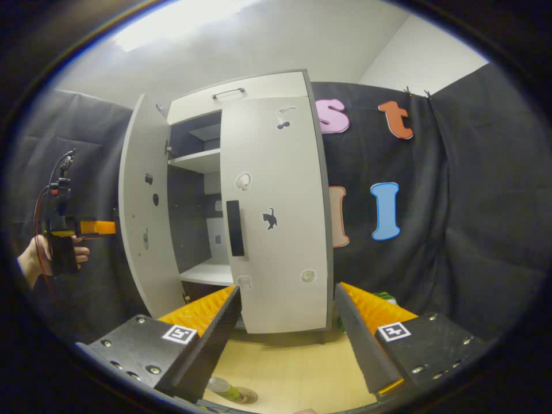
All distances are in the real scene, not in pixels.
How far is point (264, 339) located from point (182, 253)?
1.603ft

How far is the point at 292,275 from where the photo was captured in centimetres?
47.0

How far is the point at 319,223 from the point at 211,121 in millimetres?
549

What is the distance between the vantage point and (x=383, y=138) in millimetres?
750

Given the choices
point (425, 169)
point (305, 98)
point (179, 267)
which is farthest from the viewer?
point (425, 169)

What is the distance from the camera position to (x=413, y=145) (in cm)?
72.5

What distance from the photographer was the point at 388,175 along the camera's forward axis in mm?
759

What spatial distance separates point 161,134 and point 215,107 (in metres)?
0.212

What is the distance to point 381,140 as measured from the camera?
753 millimetres

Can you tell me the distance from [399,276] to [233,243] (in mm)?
911

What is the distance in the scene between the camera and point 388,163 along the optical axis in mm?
755

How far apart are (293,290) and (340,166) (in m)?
0.630

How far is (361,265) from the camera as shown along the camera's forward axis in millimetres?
810

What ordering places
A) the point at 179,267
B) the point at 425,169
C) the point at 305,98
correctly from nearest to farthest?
the point at 305,98, the point at 179,267, the point at 425,169

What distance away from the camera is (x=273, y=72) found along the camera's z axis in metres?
0.487

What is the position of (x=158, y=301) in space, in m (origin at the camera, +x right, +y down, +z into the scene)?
(-0.367, 0.323, 0.410)

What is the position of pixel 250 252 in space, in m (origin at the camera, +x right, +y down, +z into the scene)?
(-0.070, 0.137, 0.477)

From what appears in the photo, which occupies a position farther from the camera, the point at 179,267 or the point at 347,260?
the point at 347,260

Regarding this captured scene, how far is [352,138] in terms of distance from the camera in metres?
0.777

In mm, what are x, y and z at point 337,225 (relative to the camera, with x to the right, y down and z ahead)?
(284, 94, 810)

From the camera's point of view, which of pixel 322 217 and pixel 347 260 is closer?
pixel 322 217

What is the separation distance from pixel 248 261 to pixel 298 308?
22.7 cm

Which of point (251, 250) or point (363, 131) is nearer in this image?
point (251, 250)
